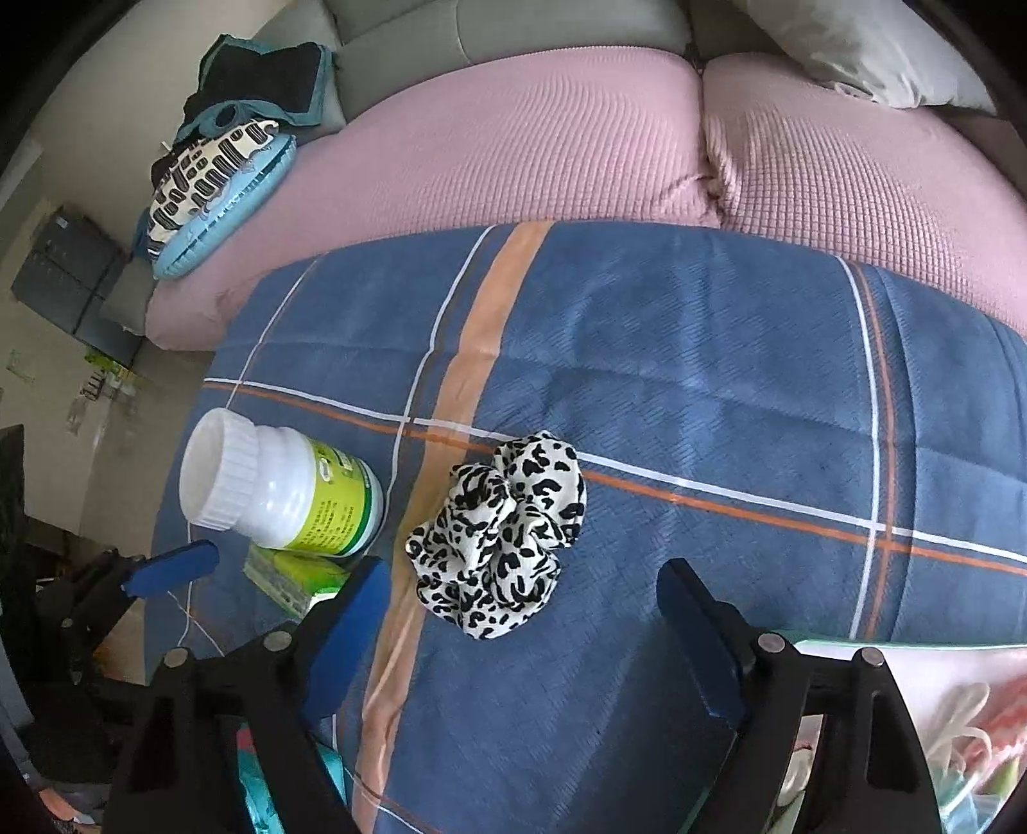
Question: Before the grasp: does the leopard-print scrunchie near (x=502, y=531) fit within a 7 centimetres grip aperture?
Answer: Yes.

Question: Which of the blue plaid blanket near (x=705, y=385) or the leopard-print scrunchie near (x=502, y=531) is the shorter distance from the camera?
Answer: The leopard-print scrunchie.

